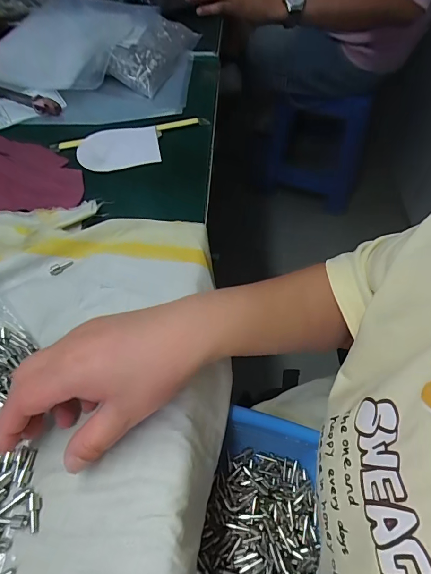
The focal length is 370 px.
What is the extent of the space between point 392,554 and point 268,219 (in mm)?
1471

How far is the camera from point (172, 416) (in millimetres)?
272

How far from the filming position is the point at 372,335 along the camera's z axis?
25.1 centimetres

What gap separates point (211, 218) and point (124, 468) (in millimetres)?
1417

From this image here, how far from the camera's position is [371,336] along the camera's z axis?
0.826 ft

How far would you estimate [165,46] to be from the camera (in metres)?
0.558

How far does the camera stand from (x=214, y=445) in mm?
308

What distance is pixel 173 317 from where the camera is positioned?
237 mm

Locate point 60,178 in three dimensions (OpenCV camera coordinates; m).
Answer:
(-0.173, -0.121, 0.415)

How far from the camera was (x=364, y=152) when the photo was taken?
1.340 metres

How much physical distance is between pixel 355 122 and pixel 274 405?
1.098m

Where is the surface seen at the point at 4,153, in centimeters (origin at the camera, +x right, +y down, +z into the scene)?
(-24.8, -15.7, 43.9)

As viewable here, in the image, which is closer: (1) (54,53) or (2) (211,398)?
(2) (211,398)

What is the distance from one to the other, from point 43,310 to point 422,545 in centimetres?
30.8

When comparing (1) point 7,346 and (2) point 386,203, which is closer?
(1) point 7,346

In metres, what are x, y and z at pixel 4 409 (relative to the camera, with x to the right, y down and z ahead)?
(-0.126, 0.073, 0.222)

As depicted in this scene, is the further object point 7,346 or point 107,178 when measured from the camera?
point 107,178

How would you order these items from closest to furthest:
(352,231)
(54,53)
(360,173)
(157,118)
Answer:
(157,118)
(54,53)
(360,173)
(352,231)

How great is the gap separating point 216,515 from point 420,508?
223 mm

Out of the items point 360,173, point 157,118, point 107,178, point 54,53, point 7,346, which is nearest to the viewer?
point 7,346

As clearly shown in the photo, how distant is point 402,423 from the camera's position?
0.695 ft

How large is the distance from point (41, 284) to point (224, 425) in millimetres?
208

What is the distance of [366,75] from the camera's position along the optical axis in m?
1.048
